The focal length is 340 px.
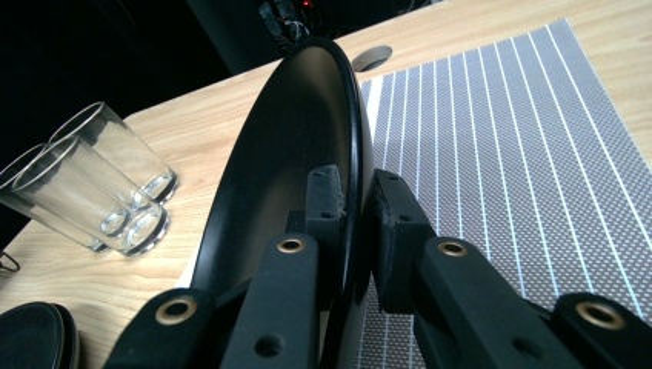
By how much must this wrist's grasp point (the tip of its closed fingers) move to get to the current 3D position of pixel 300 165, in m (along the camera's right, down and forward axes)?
(-0.023, -0.018, 0.081)

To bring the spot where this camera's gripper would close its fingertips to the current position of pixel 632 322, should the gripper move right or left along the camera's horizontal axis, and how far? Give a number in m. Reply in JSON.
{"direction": "right", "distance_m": 0.040}

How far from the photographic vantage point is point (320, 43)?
17.5 cm

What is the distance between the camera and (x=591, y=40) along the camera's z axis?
9.43 inches

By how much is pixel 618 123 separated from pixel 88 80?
5.107 ft

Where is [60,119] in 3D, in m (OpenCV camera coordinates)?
(-0.947, -0.234, 1.186)

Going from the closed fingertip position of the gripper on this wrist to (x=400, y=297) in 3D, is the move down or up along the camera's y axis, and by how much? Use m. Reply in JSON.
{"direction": "down", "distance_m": 0.021}

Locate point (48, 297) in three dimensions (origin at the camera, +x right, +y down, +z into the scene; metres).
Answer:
(-0.288, 0.118, 0.345)

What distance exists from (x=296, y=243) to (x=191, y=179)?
331 mm

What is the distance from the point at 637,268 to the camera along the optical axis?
141mm

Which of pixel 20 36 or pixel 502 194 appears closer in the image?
pixel 502 194

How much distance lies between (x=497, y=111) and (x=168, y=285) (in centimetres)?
28.5

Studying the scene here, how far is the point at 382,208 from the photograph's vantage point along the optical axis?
88 mm

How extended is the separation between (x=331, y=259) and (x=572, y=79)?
0.237 metres

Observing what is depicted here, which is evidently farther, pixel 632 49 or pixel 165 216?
pixel 165 216

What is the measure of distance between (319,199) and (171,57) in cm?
158.3

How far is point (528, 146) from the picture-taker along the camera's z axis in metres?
0.204

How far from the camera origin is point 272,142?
21.8 centimetres

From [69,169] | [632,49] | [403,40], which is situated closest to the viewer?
[632,49]

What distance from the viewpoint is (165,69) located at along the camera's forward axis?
1.414 meters

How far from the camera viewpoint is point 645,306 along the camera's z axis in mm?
132

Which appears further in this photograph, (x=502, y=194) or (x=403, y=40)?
(x=403, y=40)

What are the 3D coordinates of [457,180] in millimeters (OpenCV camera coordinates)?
(84, -2, 212)

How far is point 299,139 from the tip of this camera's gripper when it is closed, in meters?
0.095

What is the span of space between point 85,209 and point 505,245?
1.011ft

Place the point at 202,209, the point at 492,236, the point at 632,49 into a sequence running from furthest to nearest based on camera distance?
the point at 202,209 → the point at 632,49 → the point at 492,236

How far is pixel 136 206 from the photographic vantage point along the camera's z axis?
302 mm
